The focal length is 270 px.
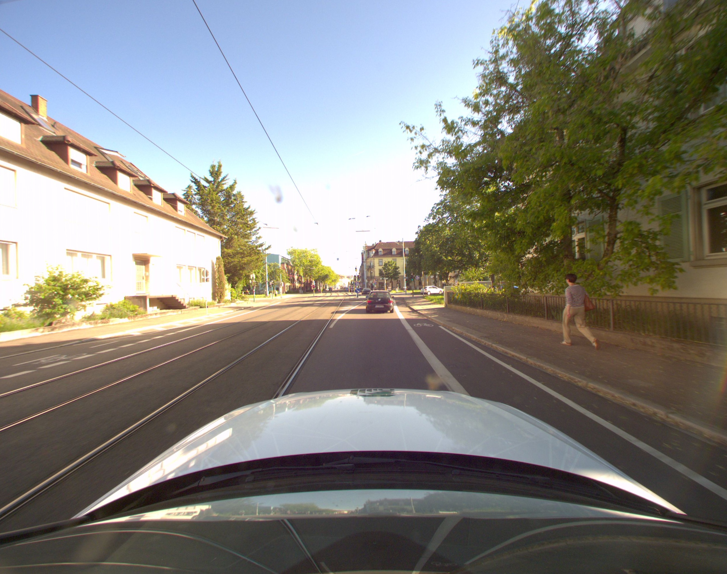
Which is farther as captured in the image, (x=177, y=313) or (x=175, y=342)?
(x=177, y=313)

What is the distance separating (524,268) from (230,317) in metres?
15.9

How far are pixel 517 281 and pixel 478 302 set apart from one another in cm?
368

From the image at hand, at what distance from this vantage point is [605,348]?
19.5 ft

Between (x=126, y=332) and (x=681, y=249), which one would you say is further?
(x=126, y=332)

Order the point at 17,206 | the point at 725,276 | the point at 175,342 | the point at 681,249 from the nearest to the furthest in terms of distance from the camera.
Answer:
1. the point at 725,276
2. the point at 681,249
3. the point at 175,342
4. the point at 17,206

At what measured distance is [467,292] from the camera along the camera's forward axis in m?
14.6

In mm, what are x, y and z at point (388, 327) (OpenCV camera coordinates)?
(760, 1605, 10446)

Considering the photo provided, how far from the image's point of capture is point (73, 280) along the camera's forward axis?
494 inches

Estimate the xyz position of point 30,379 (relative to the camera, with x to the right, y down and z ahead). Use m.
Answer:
(-6.41, 1.77, 5.15)

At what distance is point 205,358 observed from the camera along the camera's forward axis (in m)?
6.27

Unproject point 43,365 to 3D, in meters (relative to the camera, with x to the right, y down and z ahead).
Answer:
(-7.64, 1.86, 6.40)

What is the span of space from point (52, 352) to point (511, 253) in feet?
46.9

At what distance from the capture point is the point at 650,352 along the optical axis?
5481 millimetres

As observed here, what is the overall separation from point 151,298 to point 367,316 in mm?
16306

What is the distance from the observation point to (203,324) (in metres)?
13.4

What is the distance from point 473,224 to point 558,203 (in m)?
3.19

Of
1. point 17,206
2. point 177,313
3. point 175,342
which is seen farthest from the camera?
point 177,313

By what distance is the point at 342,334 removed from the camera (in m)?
9.04

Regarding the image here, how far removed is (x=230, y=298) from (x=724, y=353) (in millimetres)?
37800

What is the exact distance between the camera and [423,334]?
888cm

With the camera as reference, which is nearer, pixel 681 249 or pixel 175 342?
pixel 681 249

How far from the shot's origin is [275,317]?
15.1 metres
